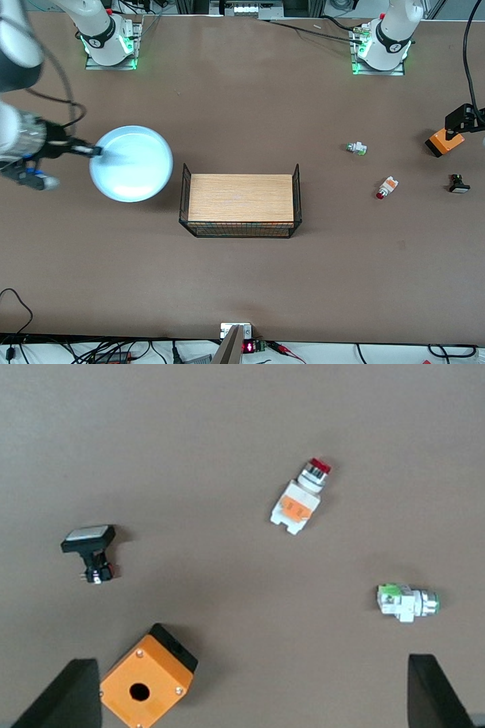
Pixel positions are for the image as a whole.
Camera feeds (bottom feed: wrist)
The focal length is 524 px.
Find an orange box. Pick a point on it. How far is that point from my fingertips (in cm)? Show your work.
Where the fingertips would meet: at (256, 668), depth ≈ 16.4 cm
Orange box: at (146, 682), depth ≈ 55.7 cm
Ahead = object depth - fingertip depth = 55.7 - 16.4 = 39.3 cm
Right of the fingertips ≈ -14.4 cm
Down from the fingertips ≈ 16.5 cm
Straight-line distance = √(ahead² + right² + down²) = √(39.3² + (-14.4)² + 16.5²) = 45.0 cm
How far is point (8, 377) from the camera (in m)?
0.577
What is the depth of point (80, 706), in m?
0.136
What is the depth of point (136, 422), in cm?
58.0
